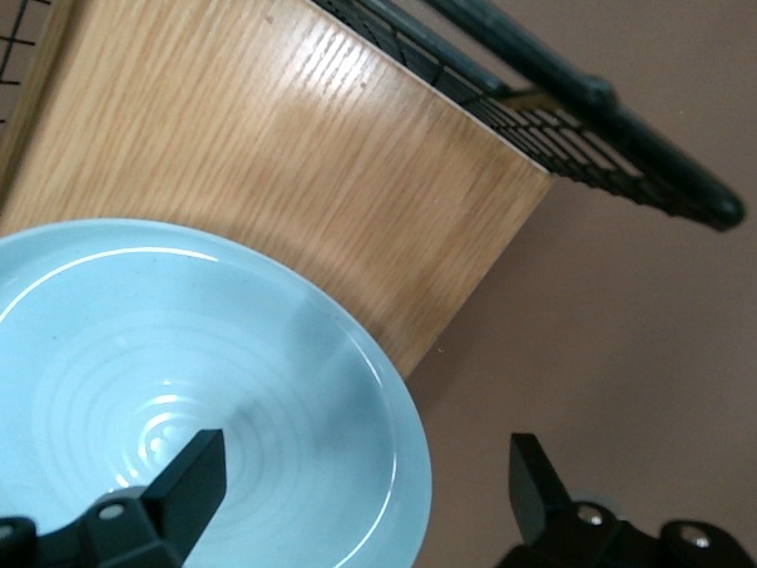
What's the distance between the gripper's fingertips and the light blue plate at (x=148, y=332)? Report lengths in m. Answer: The gap is 0.084 m.
